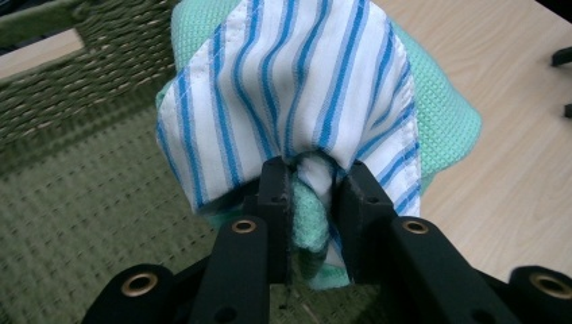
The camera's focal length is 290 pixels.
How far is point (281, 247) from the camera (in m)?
0.078
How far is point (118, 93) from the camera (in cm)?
32.3
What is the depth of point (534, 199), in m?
0.329
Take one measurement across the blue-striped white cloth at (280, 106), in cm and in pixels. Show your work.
True size ≈ 9.1 cm
Edge pixels: (161, 105), (415, 108)
Apparent size = √((415 - 161)² + (108 - 105)²) = 254 px
